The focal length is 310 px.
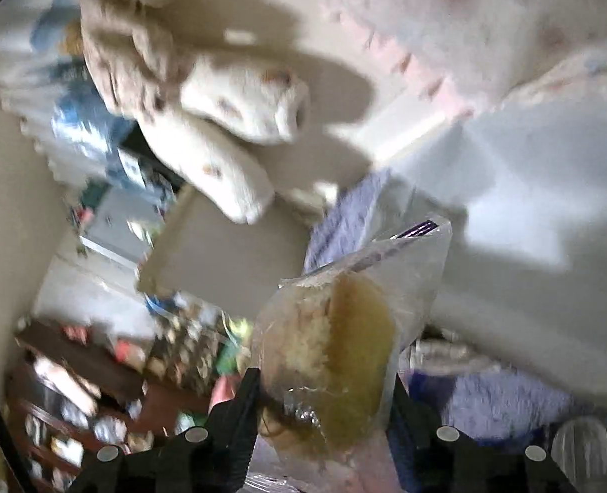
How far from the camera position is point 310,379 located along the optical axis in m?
0.094

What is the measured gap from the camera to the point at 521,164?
0.654 feet

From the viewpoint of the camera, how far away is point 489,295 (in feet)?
0.791

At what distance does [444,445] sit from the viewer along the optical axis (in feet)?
0.207

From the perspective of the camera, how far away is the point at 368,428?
0.291 ft

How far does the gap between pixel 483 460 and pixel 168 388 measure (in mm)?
2635

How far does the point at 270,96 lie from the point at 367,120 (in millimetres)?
178

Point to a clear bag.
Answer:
(340, 345)

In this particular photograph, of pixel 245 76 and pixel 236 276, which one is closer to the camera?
pixel 245 76

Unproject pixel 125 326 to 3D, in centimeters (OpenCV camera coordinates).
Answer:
(-158.1, 63.4, 230.9)

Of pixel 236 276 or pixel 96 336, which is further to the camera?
pixel 96 336

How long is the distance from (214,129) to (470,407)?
0.593m

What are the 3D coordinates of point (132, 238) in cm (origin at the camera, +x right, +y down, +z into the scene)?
(-110.7, -9.4, 177.5)

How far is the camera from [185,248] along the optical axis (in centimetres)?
76.8

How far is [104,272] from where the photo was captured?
2245mm

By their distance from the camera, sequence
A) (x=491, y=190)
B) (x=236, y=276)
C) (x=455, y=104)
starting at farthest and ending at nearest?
(x=236, y=276) > (x=455, y=104) > (x=491, y=190)

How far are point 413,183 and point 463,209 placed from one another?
66 millimetres

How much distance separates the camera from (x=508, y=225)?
0.250 meters
